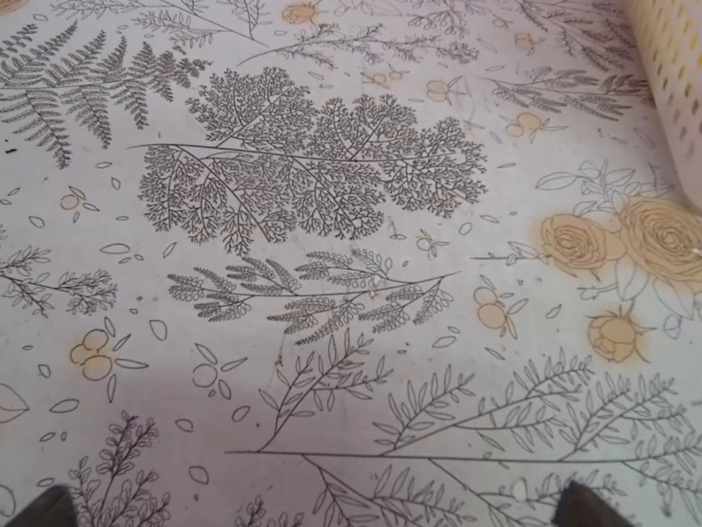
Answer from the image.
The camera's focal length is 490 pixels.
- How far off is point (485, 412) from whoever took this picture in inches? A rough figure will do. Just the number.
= 7
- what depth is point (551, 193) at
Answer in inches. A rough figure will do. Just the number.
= 9
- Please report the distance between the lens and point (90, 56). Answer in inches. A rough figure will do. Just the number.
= 10
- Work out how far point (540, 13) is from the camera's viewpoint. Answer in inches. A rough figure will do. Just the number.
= 11
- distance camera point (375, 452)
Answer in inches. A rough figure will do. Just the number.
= 6
